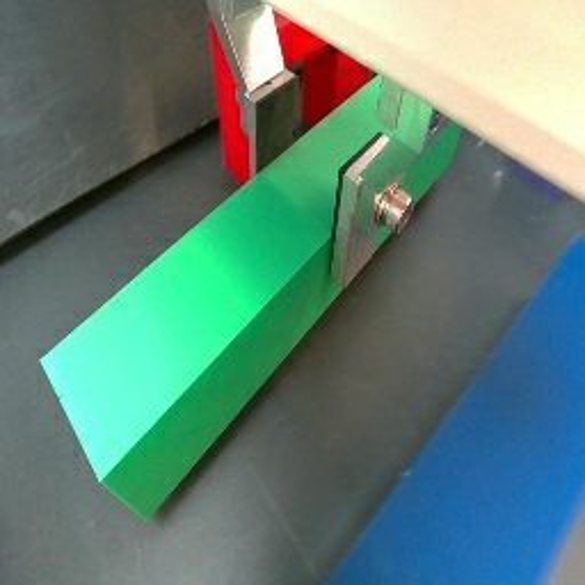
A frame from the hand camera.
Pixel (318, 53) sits 0.208 m from the camera.
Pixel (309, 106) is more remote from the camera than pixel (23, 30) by 0.056 m.
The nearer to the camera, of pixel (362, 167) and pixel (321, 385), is pixel (362, 167).
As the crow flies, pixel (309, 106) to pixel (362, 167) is 0.142 m.
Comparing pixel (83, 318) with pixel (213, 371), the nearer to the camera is pixel (213, 371).
